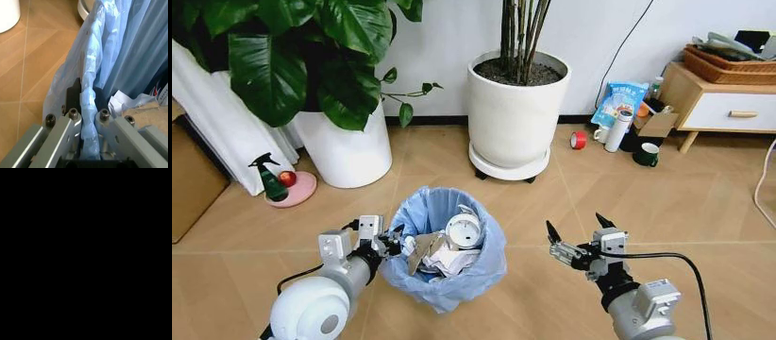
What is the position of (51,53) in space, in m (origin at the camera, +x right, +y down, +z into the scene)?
(-0.185, -0.126, 0.613)

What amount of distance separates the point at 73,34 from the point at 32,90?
410 mm

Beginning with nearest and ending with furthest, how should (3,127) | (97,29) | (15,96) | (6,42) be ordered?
1. (97,29)
2. (3,127)
3. (15,96)
4. (6,42)

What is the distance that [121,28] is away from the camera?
14.5 centimetres

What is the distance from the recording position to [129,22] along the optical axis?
15.8 cm

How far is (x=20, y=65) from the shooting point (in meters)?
0.53

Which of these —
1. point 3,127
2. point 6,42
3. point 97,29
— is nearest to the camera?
point 97,29

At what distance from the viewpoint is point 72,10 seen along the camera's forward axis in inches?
34.54

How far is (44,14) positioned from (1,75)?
0.45m

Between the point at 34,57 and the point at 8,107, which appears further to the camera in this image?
the point at 34,57

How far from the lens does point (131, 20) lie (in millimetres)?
156

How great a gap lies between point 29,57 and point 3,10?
0.21 meters

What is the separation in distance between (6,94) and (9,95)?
0.01m

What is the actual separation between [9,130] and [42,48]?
35.5cm

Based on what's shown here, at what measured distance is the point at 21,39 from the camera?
60.0 centimetres

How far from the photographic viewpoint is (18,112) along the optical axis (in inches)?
16.96

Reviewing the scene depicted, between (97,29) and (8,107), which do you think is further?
(8,107)

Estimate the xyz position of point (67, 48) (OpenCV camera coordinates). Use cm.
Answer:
(-9.9, -16.1, 67.0)

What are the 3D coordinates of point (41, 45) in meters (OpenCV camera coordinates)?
(-0.242, -0.165, 0.620)

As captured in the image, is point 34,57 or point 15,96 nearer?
point 15,96

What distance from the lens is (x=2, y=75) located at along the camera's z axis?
1.572 ft

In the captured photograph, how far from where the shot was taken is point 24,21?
671mm

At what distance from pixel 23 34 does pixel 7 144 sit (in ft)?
1.50
